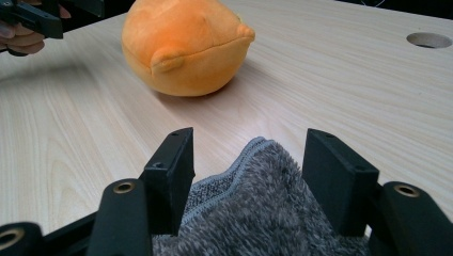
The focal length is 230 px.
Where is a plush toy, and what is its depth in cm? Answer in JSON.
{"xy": [187, 40], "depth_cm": 20.4}
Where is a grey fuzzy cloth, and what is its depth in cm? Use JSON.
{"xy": [253, 216], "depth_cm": 12.0}
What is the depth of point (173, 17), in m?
0.20
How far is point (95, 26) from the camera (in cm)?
50.5
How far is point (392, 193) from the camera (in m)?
0.06
